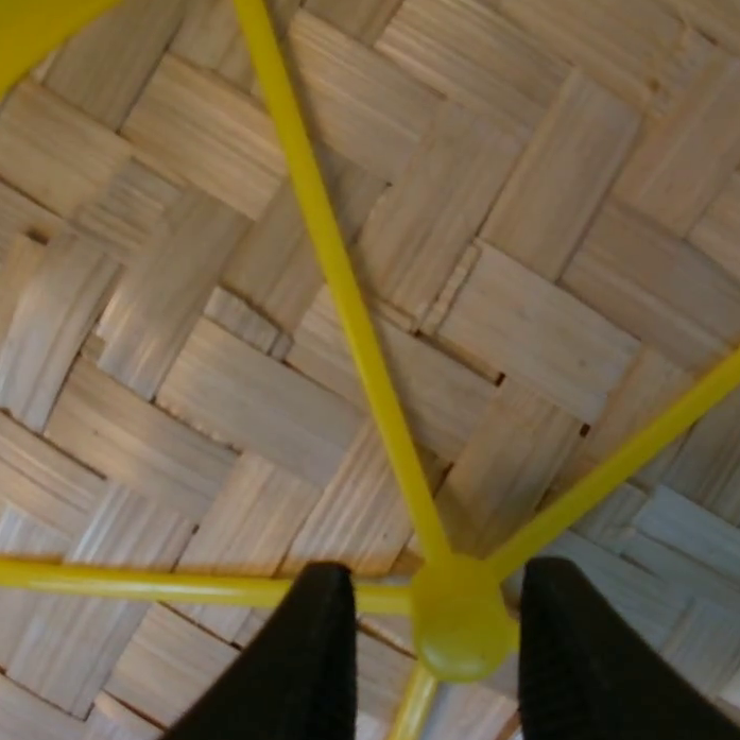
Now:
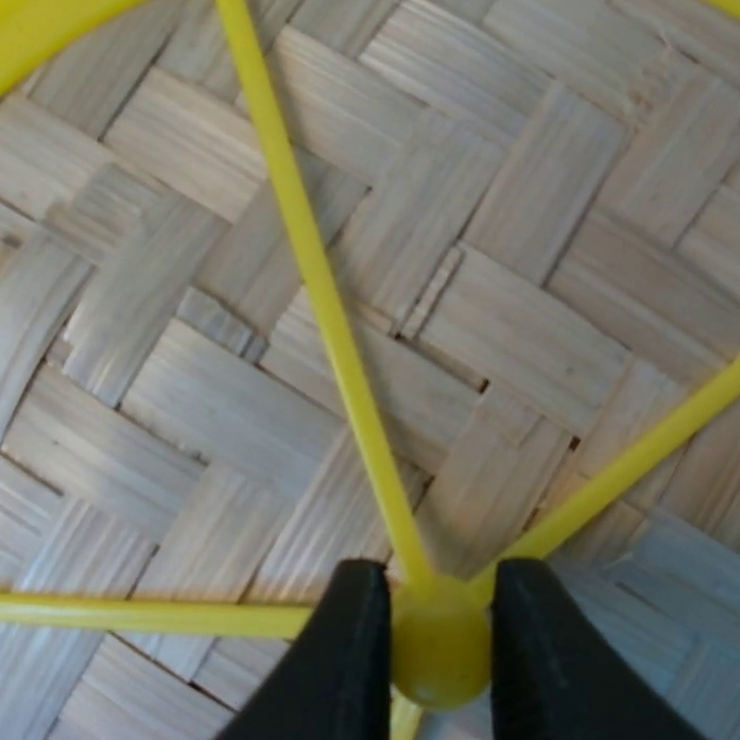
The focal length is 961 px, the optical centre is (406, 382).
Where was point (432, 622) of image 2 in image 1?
moved
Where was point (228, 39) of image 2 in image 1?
moved
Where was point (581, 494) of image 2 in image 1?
moved
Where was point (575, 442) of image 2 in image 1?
moved
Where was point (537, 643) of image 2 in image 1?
on the gripper
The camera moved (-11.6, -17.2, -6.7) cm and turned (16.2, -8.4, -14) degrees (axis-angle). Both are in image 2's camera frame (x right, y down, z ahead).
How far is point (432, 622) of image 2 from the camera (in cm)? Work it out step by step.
In image 1: it moved, so can't triangulate
Depth ≈ 13.0 cm
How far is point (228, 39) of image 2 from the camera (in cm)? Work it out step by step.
In image 1: it moved, so can't triangulate
Depth ≈ 14.9 cm
